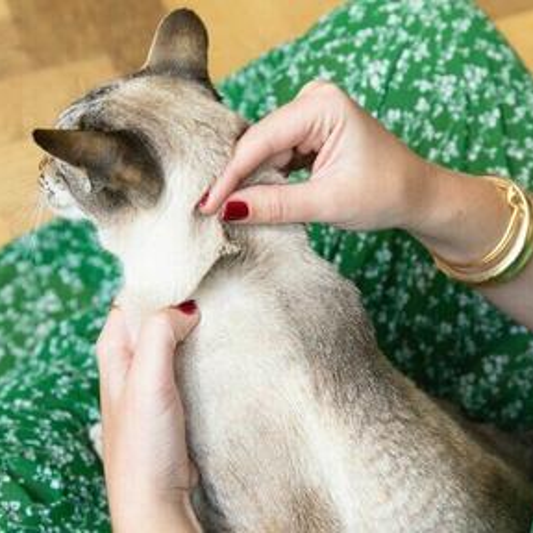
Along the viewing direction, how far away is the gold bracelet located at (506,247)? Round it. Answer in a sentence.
It's roughly 91 cm from the lens.
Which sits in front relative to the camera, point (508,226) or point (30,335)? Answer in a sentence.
That's point (508,226).
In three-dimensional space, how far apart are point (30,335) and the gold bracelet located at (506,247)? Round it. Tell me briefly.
roughly 37 cm
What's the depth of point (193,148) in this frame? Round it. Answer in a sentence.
I'd say 86 cm.
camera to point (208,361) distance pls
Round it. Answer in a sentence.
It's roughly 88 cm from the lens.
